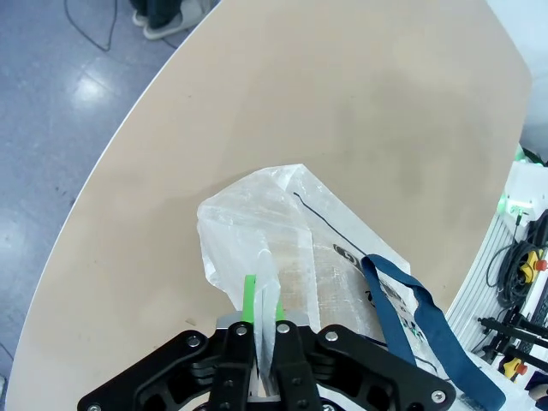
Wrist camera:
Question: Distance of the spot at [50, 59] from the lens? Roughly is fine.
Answer: ~95 cm.

Question: i need the depth for the spot at [226, 174]
Roughly is fine.
Answer: ~35 cm.

Question: Which is closest to the camera between the spot at [56, 359] and the spot at [430, 76]?
Answer: The spot at [56, 359].

Question: Need the closer of the spot at [174, 288] and the spot at [422, 44] to the camera.
Answer: The spot at [174, 288].

